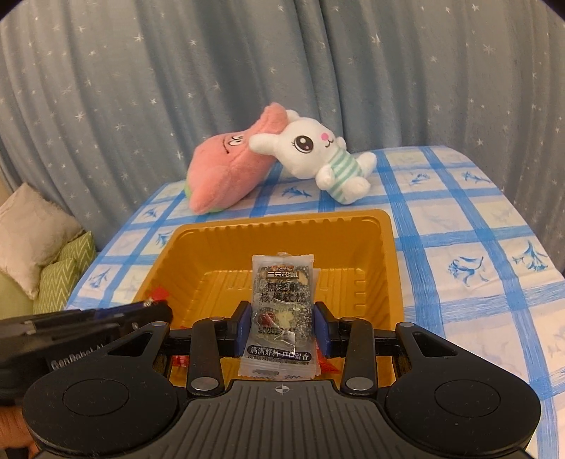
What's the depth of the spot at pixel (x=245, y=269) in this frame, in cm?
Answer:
34.4 cm.
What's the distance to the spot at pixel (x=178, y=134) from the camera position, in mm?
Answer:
644 mm.
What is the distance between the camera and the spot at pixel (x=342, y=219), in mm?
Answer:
275 mm.
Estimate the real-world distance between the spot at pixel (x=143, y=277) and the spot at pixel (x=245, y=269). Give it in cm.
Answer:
18.7 cm.
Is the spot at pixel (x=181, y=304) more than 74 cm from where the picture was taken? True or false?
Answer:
False.
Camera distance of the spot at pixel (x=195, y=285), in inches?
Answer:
13.4 in.
